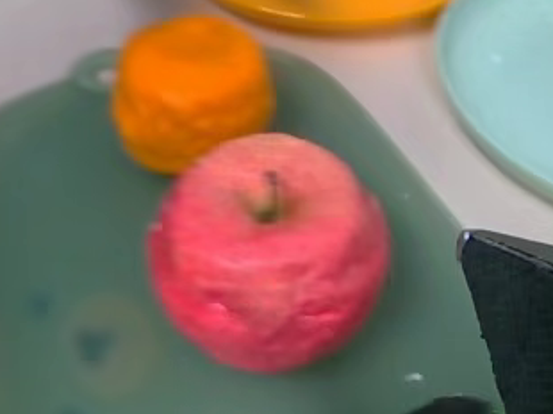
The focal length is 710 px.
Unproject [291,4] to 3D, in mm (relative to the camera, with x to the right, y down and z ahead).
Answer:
(7, -113, 401)

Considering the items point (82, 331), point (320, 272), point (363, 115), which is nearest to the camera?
point (320, 272)

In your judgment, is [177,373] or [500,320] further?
[177,373]

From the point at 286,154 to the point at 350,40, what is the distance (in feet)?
0.554

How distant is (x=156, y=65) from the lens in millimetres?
280

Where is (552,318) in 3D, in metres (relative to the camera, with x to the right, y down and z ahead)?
(0.030, 0.012, 0.084)

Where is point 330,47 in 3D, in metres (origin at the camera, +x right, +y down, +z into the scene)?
(0.027, -0.084, 0.384)

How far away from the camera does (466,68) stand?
37.3cm

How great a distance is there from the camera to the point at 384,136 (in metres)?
0.340

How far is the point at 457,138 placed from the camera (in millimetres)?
343

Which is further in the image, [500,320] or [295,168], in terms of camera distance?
[295,168]

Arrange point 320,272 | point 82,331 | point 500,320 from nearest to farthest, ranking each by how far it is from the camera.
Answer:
point 500,320, point 320,272, point 82,331

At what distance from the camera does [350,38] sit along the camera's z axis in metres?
0.390

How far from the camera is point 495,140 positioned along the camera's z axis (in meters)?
0.339

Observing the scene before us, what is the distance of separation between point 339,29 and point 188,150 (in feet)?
0.476

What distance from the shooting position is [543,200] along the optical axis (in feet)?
1.052

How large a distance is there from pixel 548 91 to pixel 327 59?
0.106 m

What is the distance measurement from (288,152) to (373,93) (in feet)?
0.438

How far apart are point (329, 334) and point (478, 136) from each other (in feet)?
0.477

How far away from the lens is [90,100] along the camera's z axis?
34.5 cm

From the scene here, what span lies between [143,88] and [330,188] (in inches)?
3.65

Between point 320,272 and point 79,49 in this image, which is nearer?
point 320,272

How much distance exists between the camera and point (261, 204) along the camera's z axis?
0.227 meters
